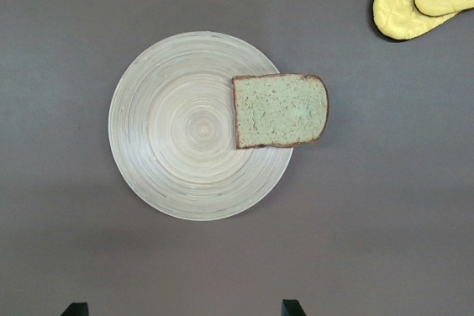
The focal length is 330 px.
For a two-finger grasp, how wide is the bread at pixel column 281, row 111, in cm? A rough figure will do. 14
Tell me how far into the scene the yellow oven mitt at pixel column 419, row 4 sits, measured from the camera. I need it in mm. 490
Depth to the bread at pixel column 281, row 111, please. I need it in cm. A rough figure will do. 50
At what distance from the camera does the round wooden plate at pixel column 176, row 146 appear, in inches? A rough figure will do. 22
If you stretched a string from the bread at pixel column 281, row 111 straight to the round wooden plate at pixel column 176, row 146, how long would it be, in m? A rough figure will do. 0.18
